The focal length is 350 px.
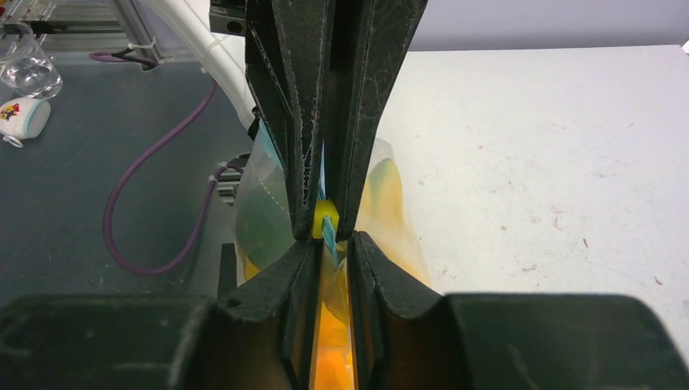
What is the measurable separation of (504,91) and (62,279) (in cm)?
70.9

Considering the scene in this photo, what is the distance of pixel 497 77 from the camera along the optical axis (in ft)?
2.049

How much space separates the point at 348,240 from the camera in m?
0.123

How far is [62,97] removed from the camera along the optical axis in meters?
0.582

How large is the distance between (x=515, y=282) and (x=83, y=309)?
486 mm

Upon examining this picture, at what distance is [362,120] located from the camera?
0.353ft

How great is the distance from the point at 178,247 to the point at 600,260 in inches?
21.71

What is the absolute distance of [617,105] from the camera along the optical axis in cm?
59.9

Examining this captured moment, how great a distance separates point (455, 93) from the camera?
605 millimetres

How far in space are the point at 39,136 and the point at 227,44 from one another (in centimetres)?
39.9

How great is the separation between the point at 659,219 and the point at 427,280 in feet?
1.159

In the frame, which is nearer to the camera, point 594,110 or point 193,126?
point 193,126

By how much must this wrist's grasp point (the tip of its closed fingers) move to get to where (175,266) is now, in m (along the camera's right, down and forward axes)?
(-0.206, 0.071, 0.290)

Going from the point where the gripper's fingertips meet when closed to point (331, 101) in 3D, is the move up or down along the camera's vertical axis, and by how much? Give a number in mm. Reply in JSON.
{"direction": "up", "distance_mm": 49}

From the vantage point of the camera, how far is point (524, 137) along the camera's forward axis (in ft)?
1.832

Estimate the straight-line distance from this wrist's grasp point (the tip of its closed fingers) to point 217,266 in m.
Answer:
0.337

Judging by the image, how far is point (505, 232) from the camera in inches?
18.73

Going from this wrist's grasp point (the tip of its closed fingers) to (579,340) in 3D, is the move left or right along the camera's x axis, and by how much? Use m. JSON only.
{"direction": "right", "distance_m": 0.024}

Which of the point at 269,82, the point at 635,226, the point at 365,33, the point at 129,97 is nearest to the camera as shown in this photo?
the point at 365,33

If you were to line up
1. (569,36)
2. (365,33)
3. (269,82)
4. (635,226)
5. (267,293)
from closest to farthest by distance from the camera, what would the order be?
(267,293)
(365,33)
(269,82)
(635,226)
(569,36)

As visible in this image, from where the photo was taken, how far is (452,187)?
510mm

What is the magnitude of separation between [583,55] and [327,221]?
2.510 feet

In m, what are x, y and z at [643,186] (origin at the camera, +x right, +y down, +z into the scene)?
(0.449, -0.012, 0.517)

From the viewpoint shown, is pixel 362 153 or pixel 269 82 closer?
pixel 362 153

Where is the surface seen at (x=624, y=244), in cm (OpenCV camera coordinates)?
(38.1, 6.7, 47.0)

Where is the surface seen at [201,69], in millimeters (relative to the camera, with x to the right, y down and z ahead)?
(-249, -221, 619)

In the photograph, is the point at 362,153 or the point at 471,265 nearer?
the point at 362,153
